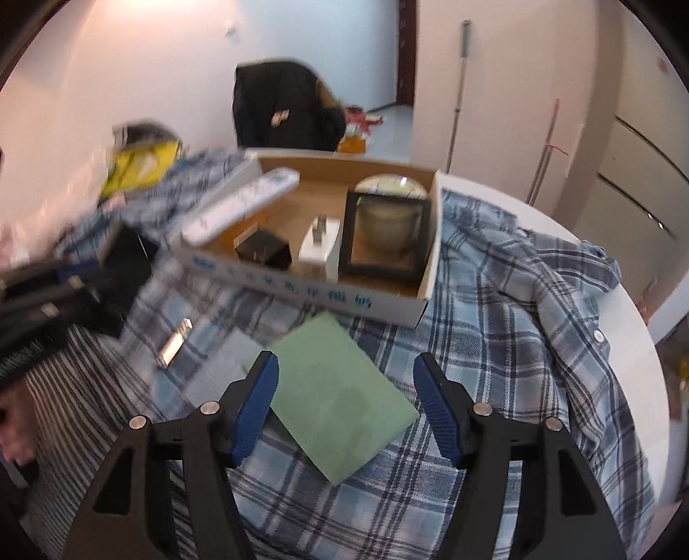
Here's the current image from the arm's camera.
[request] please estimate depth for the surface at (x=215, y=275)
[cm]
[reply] 22.1
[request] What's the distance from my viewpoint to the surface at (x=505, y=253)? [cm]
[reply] 21.3
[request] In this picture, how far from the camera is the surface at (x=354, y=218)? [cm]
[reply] 21.3
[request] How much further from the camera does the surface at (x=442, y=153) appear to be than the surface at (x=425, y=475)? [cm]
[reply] 117.8
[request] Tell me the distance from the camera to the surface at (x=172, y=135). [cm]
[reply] 48.1
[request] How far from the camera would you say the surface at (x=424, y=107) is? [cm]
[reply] 117.5
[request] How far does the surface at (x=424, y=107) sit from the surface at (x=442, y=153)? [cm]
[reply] 28.9
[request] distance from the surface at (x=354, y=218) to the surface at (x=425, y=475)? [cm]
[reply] 19.7
